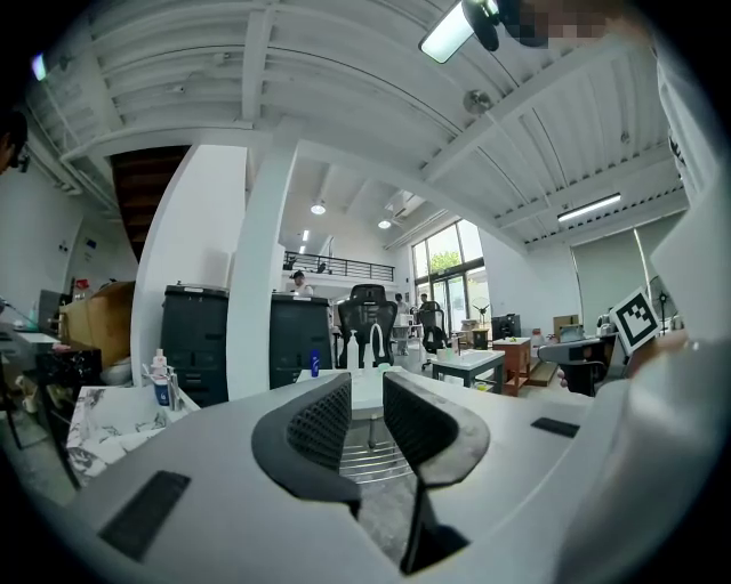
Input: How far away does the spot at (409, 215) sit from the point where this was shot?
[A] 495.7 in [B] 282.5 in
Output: B
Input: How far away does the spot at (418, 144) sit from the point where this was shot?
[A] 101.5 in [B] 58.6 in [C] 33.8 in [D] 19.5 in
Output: B
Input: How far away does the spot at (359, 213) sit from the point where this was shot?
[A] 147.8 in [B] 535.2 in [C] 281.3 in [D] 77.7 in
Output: C
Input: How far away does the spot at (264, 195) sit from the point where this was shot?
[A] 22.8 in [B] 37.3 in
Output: B
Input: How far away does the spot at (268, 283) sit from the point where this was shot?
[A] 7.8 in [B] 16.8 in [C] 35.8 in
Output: C
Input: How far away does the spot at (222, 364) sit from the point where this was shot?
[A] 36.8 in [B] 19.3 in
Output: A
